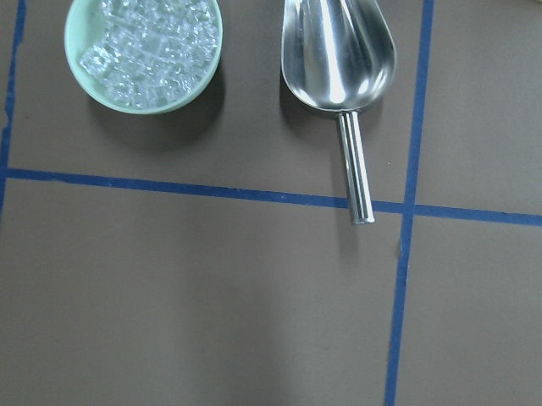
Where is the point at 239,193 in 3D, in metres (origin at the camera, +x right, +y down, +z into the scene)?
(-0.032, -0.008, 0.376)

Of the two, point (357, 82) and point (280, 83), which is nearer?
point (357, 82)

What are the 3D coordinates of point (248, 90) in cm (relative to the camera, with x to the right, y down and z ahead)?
(-2.3, -10.8, 37.8)

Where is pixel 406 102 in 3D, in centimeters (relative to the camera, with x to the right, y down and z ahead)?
(12.7, -9.3, 36.8)

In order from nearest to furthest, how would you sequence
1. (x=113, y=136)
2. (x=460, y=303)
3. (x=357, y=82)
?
(x=357, y=82) < (x=460, y=303) < (x=113, y=136)

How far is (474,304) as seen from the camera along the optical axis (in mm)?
361

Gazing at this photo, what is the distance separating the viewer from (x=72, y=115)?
0.388 meters

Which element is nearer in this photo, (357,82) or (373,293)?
(357,82)

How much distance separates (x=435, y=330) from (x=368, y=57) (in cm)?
25.5

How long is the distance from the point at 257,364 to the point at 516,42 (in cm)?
38.8

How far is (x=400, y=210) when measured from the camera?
14.44 inches

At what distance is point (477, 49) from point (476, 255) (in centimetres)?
19.2

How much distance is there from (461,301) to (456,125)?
164 mm

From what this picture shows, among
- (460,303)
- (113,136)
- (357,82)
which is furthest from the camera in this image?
(113,136)

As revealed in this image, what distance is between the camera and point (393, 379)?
0.364m

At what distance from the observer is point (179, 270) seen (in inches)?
14.88

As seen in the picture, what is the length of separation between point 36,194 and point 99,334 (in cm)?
15.2

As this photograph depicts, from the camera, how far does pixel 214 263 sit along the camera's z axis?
0.376 metres

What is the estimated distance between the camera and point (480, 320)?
360mm

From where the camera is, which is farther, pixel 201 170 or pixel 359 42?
pixel 201 170

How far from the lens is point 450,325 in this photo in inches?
14.24

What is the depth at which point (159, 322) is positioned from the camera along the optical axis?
14.88 inches

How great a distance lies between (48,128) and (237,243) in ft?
0.723
